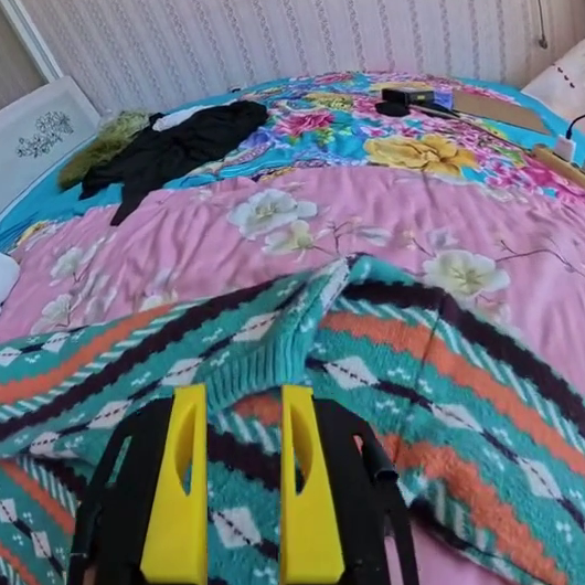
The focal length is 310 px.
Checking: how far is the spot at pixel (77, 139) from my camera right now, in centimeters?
148.6 centimeters from the camera.
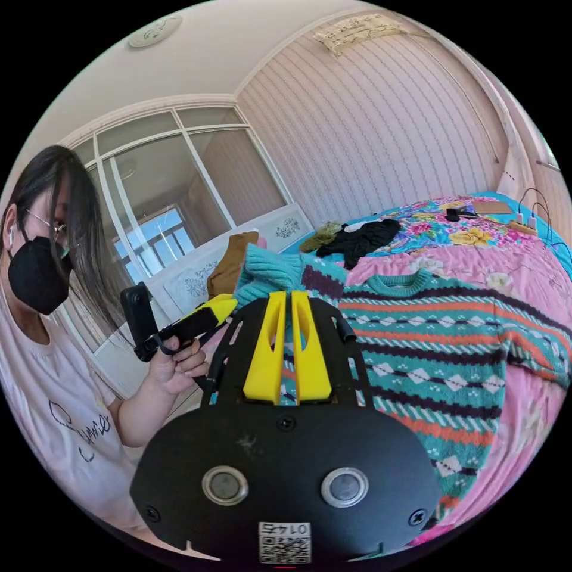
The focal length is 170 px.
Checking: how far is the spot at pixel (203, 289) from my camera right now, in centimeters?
133.4 centimeters from the camera.
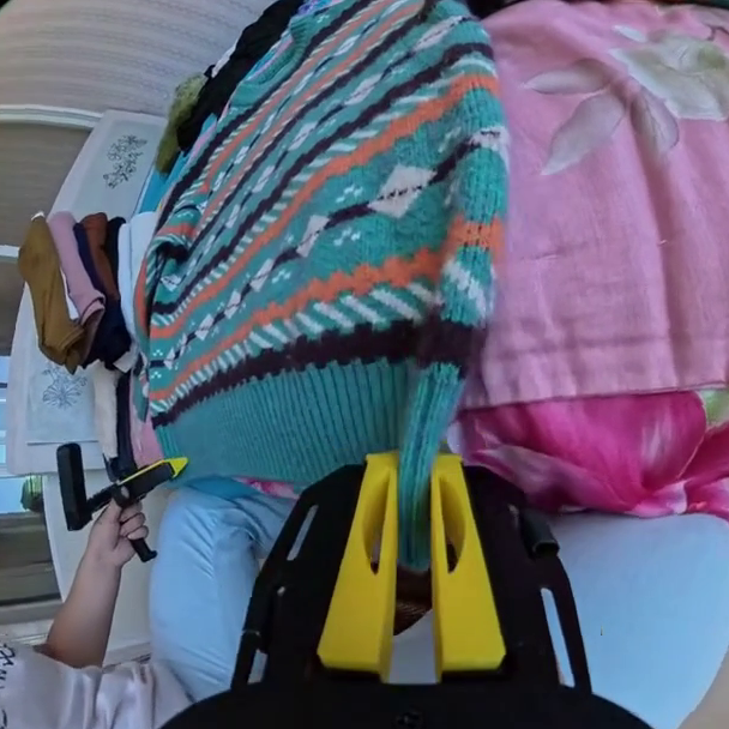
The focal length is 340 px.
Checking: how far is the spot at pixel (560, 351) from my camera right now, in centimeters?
13.9 centimeters from the camera.
